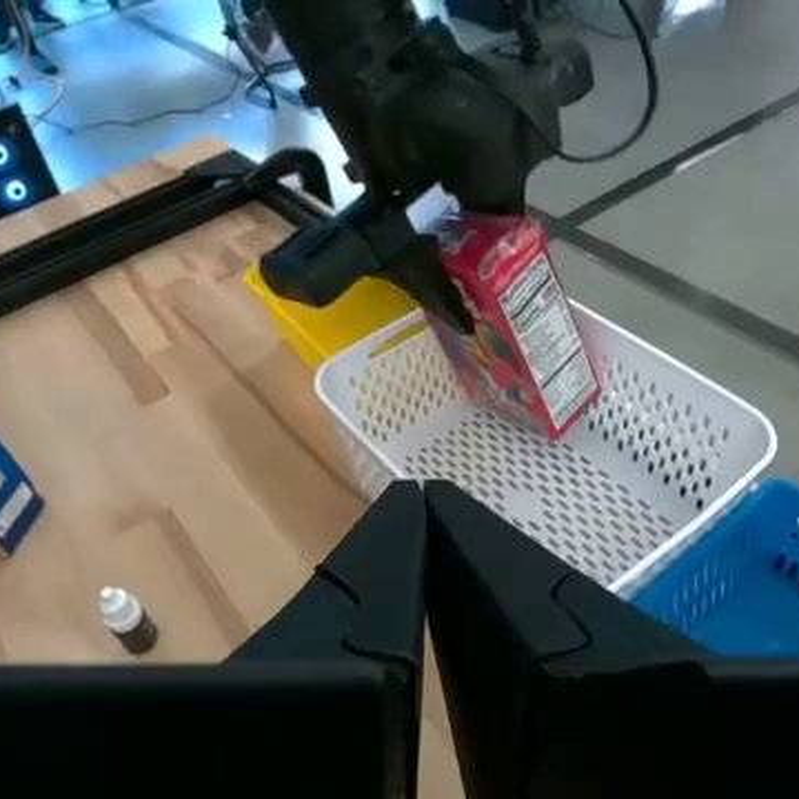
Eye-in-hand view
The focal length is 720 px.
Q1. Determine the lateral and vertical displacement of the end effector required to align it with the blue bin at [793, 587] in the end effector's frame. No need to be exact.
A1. Right: 8 inches; down: 6 inches.

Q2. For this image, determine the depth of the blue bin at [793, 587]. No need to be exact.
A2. ~14 inches.

